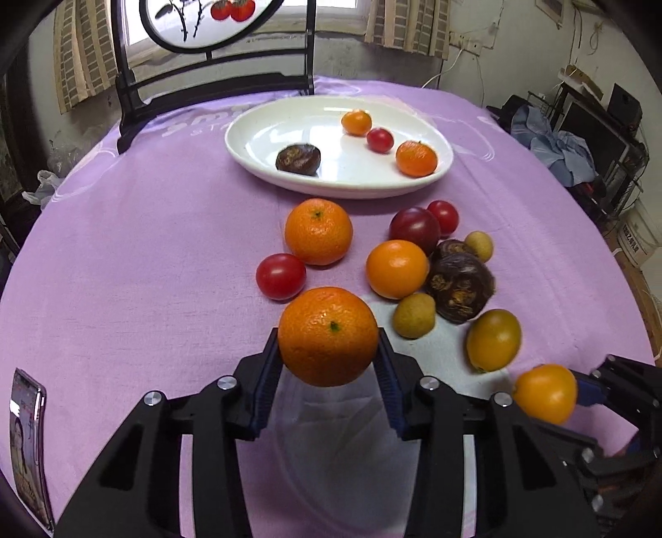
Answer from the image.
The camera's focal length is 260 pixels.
distant one of the spot at pixel [210, 195], the spot at pixel [477, 264] ... spot at pixel [210, 195]
point-to-point distance the spot at pixel [477, 264]–the spot at pixel [409, 233] (m) ... 0.051
lens-to-spot at pixel [490, 274] distance (m) ... 0.141
